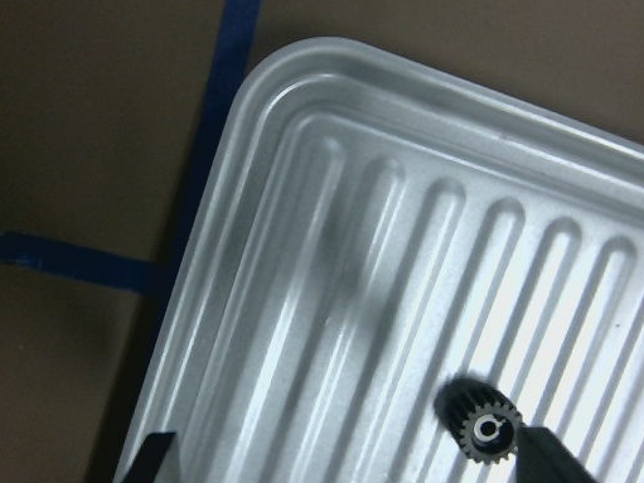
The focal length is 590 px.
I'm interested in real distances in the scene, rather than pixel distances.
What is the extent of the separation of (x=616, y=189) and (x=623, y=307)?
3.8cm

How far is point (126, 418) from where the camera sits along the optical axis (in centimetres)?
17.9

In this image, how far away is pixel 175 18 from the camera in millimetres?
163

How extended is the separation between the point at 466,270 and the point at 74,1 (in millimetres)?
138

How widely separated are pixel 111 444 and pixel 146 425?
0.063ft

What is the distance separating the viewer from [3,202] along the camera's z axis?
0.540ft

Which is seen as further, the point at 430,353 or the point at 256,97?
the point at 430,353

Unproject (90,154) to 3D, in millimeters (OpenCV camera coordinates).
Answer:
(-67, -25, 166)

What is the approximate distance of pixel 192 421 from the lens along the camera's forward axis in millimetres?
178

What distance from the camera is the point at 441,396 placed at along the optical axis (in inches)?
7.41

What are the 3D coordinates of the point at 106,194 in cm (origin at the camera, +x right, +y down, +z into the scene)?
(-6.3, -1.4, 16.8)

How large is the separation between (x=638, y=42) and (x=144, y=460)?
0.600 feet

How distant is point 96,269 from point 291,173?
0.210 feet

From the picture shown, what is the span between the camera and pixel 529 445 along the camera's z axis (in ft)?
0.459

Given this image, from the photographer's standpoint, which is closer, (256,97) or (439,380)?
(256,97)

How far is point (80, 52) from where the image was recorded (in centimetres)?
16.2

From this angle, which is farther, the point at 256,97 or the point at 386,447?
the point at 386,447

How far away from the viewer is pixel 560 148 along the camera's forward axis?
17.9cm

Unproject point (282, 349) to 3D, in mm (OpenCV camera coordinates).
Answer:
(-12, 33, 179)

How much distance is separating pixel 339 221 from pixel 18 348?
103 millimetres

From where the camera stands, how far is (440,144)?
17.6cm
